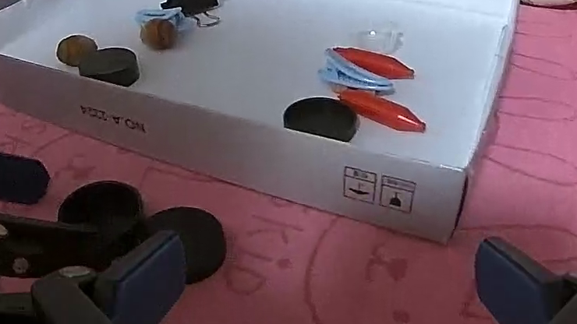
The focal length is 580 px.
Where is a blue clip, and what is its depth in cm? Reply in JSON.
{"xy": [340, 72], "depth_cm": 29.7}
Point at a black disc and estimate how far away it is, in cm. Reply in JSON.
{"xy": [201, 233], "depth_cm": 20.3}
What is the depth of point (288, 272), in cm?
19.8
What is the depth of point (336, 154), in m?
0.208
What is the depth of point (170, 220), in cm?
20.8
